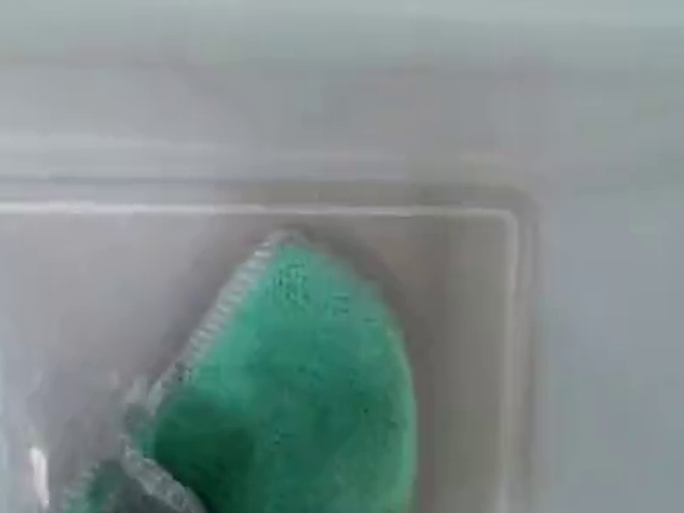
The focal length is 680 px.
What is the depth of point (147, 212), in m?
0.157
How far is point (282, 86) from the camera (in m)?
0.160
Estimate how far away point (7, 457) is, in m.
0.159
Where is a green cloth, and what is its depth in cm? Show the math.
Position in the image: (287, 415)
Edges: (195, 338), (412, 485)
Size in pixels = √((412 − 195)² + (485 − 338)²) = 262 px
Real size ≈ 5.8 cm
Depth = focal length × real size ÷ size in pixels = 680 × 5.8 ÷ 262 = 15.1 cm
